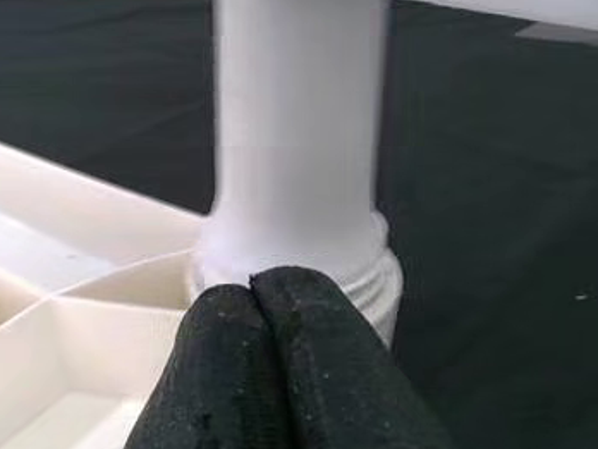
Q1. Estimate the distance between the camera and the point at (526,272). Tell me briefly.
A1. Somewhere near 27.6 centimetres.

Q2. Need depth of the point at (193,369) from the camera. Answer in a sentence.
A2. It's about 7.1 centimetres away.

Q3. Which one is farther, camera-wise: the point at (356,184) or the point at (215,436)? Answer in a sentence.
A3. The point at (356,184) lies farther out.

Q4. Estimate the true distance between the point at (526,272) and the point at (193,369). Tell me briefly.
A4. Estimated: 22.7 centimetres.

